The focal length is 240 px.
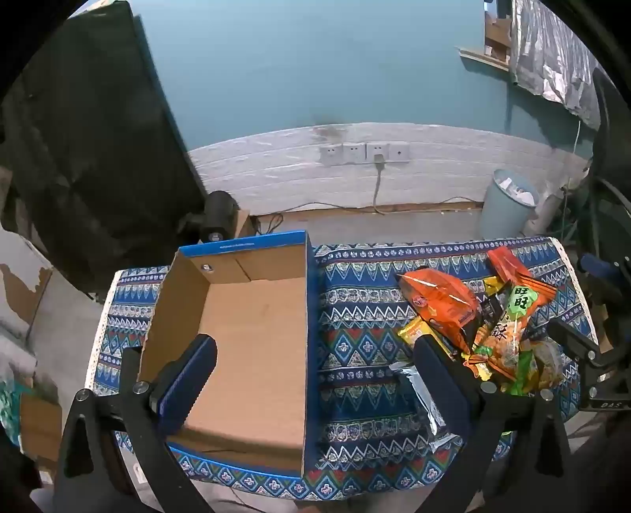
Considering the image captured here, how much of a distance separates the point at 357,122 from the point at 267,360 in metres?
0.765

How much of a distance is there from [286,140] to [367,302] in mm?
669

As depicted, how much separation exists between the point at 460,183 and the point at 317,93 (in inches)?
27.86

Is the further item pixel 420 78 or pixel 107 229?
pixel 420 78

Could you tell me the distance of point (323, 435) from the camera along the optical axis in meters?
0.262

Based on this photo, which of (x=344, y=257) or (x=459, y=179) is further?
(x=459, y=179)

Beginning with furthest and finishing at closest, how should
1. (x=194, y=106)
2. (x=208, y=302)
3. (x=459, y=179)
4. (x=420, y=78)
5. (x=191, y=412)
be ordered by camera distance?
1. (x=459, y=179)
2. (x=194, y=106)
3. (x=420, y=78)
4. (x=208, y=302)
5. (x=191, y=412)

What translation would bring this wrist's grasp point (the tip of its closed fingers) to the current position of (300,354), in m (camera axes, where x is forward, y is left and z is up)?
(0.215, 0.020, -0.097)

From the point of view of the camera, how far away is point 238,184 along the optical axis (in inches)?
36.22

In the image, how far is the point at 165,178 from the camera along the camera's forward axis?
664 mm

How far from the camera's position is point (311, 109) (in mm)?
681

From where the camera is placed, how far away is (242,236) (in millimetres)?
932

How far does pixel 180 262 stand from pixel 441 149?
0.936 meters

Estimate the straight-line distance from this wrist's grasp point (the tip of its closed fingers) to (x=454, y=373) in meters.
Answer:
0.079

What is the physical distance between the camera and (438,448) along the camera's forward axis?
22.2 centimetres

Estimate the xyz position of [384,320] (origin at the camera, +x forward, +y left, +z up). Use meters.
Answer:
(0.359, -0.110, -0.084)

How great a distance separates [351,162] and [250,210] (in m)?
0.485

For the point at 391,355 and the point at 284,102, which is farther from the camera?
the point at 284,102

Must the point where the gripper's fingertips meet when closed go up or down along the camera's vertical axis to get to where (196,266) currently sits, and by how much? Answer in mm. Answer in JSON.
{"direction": "up", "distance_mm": 34}

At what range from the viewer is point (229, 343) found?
370 mm

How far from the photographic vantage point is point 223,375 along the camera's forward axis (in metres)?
0.337

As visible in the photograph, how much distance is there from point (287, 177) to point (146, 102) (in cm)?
61.7

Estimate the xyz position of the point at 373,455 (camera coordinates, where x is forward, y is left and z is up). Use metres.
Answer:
(0.231, -0.076, -0.240)

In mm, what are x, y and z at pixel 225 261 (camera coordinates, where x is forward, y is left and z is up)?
(387, 147, 8)

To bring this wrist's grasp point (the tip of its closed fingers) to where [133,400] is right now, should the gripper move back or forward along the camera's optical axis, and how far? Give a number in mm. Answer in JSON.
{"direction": "back", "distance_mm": 76}

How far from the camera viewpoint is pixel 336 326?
0.347 m

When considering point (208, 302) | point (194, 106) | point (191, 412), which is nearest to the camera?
point (191, 412)
